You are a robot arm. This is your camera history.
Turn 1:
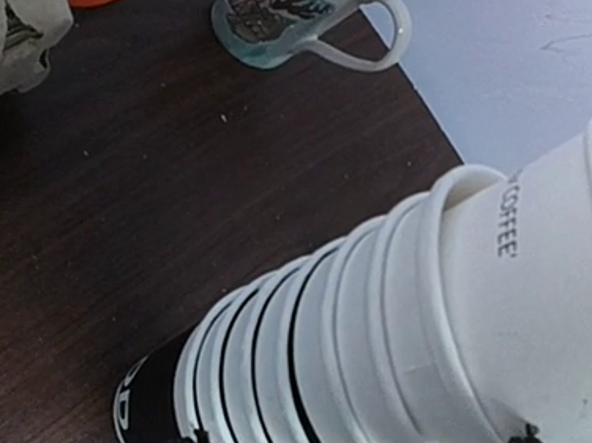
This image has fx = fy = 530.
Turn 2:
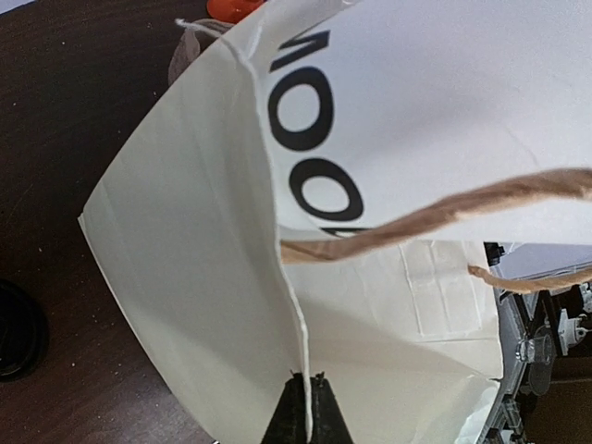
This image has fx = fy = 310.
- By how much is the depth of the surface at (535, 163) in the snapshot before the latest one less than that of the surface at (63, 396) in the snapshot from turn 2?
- 4.7 inches.
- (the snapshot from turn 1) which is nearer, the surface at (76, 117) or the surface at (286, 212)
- The surface at (76, 117).
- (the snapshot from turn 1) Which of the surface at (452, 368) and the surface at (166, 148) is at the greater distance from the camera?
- The surface at (166, 148).
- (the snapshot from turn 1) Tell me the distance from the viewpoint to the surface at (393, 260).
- 4.5 inches.
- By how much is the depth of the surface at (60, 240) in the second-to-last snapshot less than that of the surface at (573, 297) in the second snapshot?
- 27.9 inches.
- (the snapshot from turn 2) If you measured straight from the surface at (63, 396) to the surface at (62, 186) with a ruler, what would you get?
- 9.0 inches.
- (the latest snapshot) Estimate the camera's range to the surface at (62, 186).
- 10.9 inches.
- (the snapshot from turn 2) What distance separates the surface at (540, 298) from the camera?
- 36.1 inches.
